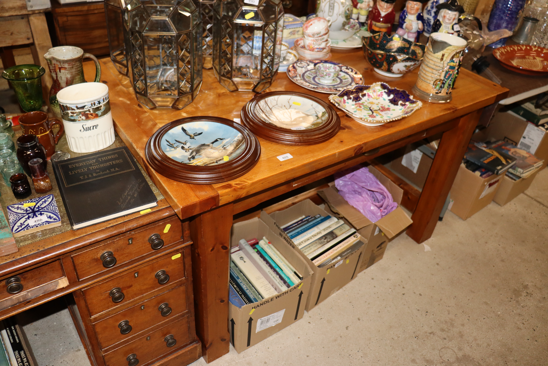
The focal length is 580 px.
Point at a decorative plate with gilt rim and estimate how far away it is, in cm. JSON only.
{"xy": [202, 150], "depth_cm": 146.4}
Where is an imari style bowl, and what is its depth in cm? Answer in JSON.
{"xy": [375, 103], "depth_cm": 171.0}
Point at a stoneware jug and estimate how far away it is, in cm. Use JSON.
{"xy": [67, 70], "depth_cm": 155.0}
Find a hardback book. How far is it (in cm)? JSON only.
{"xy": [102, 187], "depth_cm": 142.3}
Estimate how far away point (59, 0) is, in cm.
234.0
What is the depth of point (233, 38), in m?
1.657
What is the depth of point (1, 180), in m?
1.433
